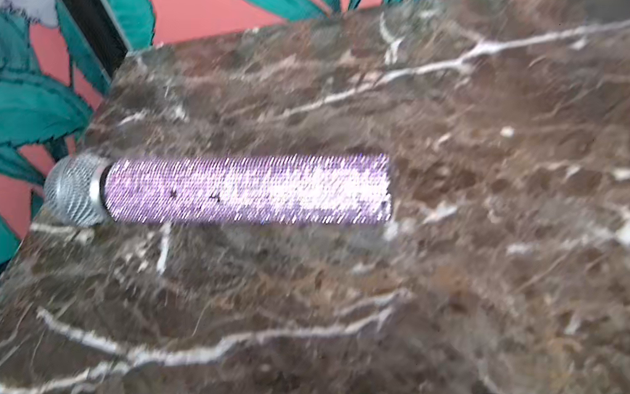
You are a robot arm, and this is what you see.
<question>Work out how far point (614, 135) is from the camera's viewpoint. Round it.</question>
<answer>10 in</answer>
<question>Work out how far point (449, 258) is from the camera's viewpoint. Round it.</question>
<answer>9 in</answer>
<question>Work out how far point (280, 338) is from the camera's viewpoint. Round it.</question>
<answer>9 in</answer>
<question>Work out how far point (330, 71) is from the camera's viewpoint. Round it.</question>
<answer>14 in</answer>
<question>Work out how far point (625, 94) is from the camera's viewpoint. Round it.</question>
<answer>11 in</answer>
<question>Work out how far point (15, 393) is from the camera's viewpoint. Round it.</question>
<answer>9 in</answer>
